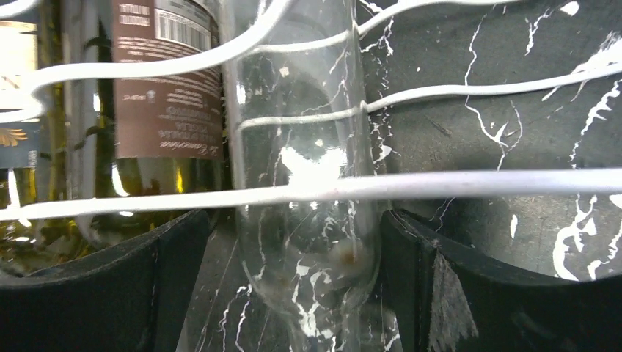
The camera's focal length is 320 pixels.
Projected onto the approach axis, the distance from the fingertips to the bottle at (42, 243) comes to 9 mm.
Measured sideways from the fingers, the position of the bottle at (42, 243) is 151 mm to the left.
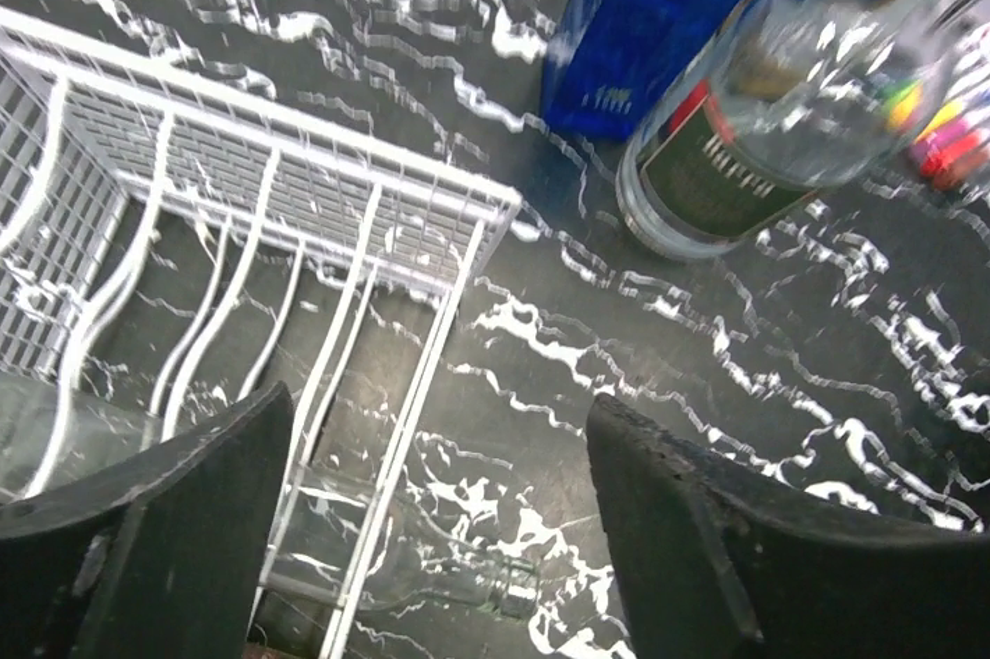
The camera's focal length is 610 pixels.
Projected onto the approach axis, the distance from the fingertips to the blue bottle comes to 218 mm.
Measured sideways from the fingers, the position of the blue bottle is 96 mm to the right.
